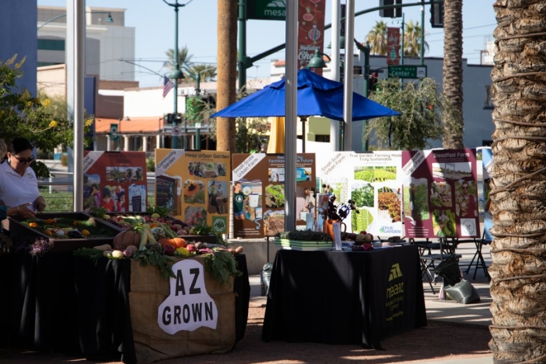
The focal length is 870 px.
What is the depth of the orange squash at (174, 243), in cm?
824.2
